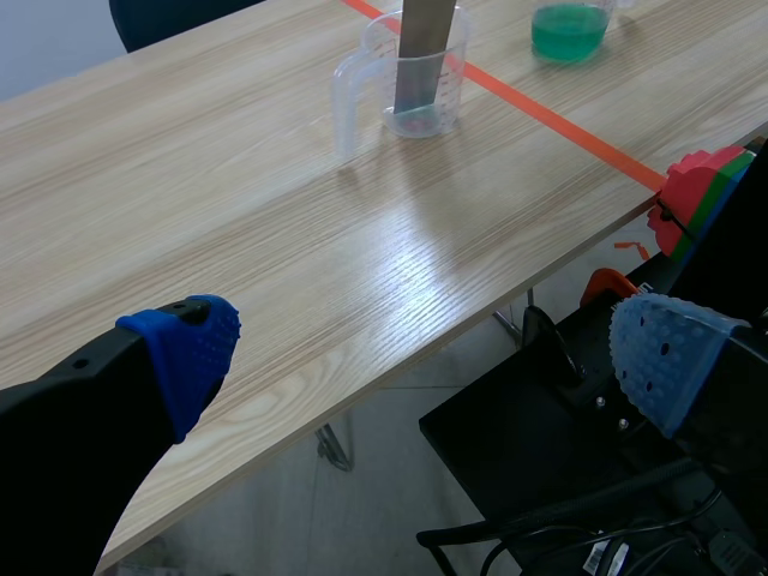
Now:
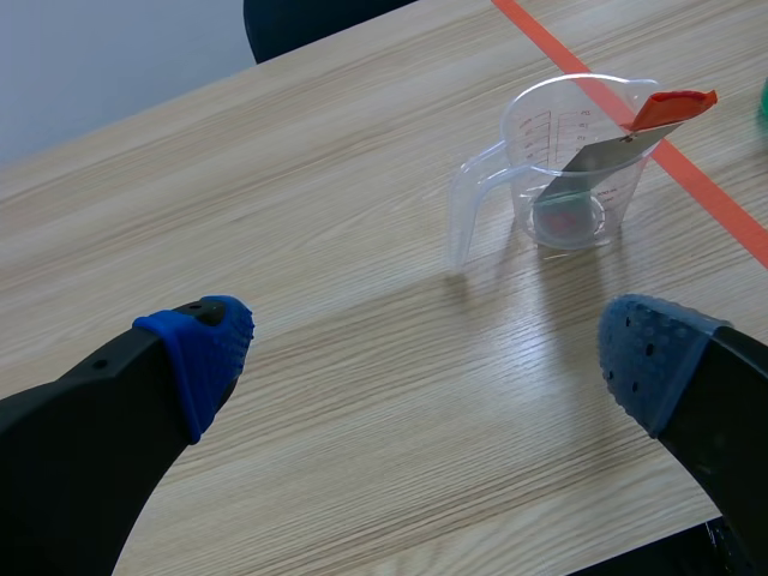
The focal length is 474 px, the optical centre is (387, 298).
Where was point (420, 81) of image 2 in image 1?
[287, 50]
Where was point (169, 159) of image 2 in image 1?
[58, 130]
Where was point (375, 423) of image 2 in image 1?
[303, 270]
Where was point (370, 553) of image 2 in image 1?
[319, 349]
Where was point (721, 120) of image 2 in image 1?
[511, 54]
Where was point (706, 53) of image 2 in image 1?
[493, 17]
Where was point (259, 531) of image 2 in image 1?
hidden
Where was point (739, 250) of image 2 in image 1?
[535, 122]
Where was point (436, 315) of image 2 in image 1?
[336, 194]
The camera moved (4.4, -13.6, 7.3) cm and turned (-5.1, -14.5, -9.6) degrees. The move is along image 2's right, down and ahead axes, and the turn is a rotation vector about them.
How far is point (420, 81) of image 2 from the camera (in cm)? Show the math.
Match in image 1: (287, 50)
Lens distortion: small
With the camera's turn undone = (287, 50) rotated by (5.1, 14.5, 9.6) degrees = (454, -7)
Disparity in y = -7 - 81 = -88 px
Pixels from centre = -7 - 298 = -305 px
Depth = (focal length * move down - pixels from centre * move ahead) / disparity = (474 * (-13.6) - (-305) * 7.3) / (-88) = (-6446.4 - (-2226.5)) / (-88) = -4219.9 / (-88) = 48.0 cm
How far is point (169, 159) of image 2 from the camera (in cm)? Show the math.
Match in image 1: (58, 130)
Lens distortion: small
With the camera's turn undone = (58, 130) rotated by (5.1, 14.5, 9.6) degrees = (235, 65)
Disparity in y = 65 - 159 = -94 px
Pixels from centre = 65 - 298 = -233 px
Depth = (focal length * move down - pixels from centre * move ahead) / disparity = (474 * (-13.6) - (-233) * 7.3) / (-94) = (-6446.4 - (-1700.9)) / (-94) = -4745.5 / (-94) = 50.5 cm
